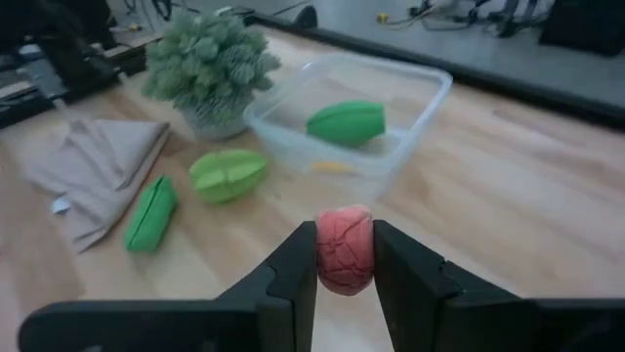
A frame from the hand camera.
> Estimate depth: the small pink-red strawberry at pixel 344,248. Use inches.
Roughly 3.8 inches from the viewpoint.
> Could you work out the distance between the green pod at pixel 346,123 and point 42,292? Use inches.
Roughly 12.8 inches in a straight line.
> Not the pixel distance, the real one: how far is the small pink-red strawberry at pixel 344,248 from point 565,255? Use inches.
It comes to 10.0 inches.
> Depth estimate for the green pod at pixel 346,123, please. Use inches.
Roughly 13.5 inches.
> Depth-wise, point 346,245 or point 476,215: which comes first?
The closer one is point 346,245.
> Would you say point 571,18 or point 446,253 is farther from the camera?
I'd go with point 571,18.
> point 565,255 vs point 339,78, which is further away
Point 339,78, by depth.
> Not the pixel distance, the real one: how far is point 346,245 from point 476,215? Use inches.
Roughly 9.4 inches.
